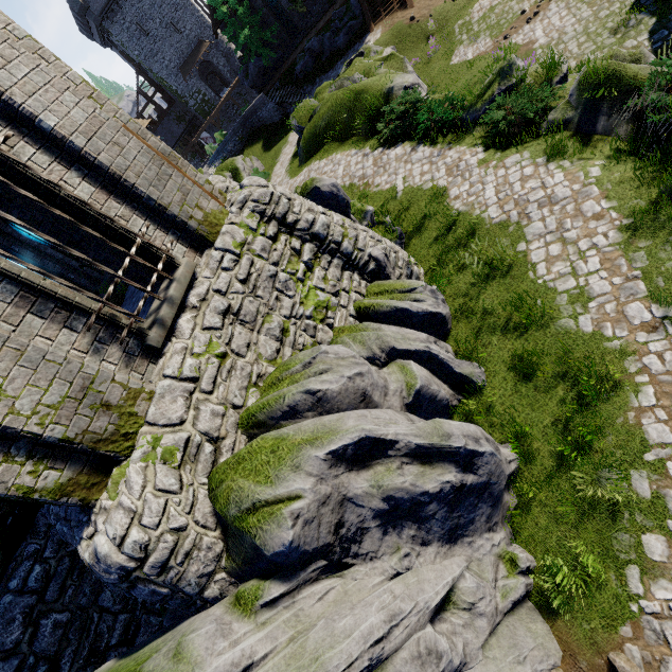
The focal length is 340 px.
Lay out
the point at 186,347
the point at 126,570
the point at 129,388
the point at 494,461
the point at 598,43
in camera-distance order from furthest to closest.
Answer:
the point at 598,43
the point at 186,347
the point at 494,461
the point at 129,388
the point at 126,570

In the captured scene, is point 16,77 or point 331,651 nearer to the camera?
point 331,651

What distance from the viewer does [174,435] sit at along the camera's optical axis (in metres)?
4.52

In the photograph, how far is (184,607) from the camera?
13.7 feet

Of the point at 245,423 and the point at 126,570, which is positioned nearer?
the point at 126,570

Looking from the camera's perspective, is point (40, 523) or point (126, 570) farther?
point (40, 523)

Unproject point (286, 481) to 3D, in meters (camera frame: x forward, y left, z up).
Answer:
(3.96, 0.57, -1.70)

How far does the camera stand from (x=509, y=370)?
6.88 meters

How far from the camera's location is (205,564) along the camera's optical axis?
158 inches

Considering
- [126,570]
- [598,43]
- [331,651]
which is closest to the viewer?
[331,651]

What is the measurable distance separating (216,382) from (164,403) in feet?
2.52

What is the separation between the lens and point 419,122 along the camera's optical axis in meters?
12.8

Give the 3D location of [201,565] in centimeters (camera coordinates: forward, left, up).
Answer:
(400, 158, -270)

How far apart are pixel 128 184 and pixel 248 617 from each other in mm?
6206

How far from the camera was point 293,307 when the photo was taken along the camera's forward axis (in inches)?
267

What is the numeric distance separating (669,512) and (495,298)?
466cm

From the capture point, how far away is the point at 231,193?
7179mm

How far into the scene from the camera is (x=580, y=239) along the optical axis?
717 centimetres

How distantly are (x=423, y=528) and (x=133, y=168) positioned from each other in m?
7.06

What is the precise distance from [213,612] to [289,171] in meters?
21.1

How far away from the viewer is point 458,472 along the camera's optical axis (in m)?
4.70

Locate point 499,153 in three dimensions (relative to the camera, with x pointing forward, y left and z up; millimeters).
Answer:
(10034, -4850, 5415)

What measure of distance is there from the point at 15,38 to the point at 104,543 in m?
7.01
